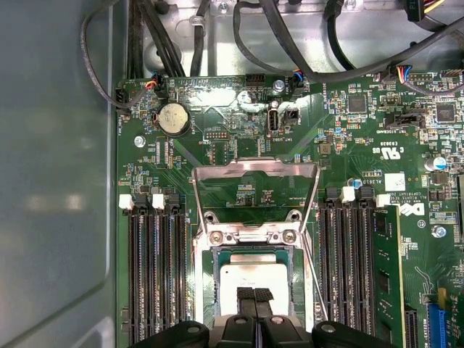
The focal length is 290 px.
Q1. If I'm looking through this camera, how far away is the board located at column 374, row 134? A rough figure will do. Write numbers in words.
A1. nineteen centimetres

